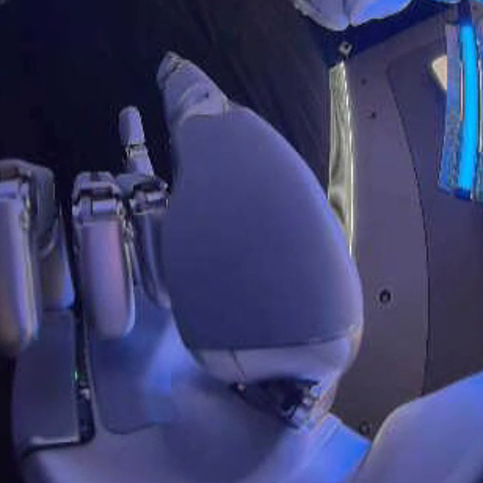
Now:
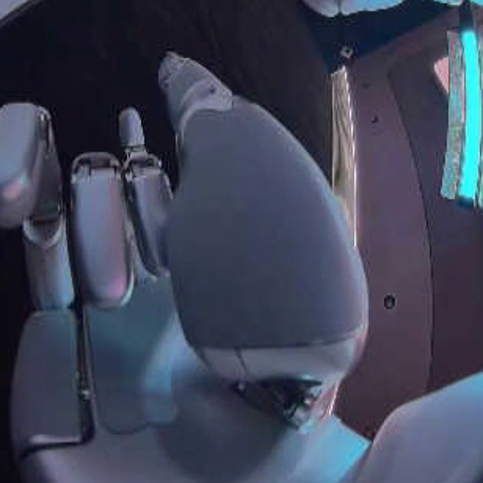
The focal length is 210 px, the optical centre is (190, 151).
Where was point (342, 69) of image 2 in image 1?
[341, 65]
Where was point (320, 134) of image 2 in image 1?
[318, 128]
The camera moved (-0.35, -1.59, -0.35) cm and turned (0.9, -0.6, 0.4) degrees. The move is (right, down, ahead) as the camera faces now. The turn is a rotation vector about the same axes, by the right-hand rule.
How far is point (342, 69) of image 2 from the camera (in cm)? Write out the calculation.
Same point in image 1: (341, 65)
Lens distortion: too large to triangulate
Depth ≈ 212.7 cm
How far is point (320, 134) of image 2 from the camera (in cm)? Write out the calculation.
Same point in image 1: (318, 128)
Lens distortion: too large to triangulate
Depth ≈ 152.6 cm
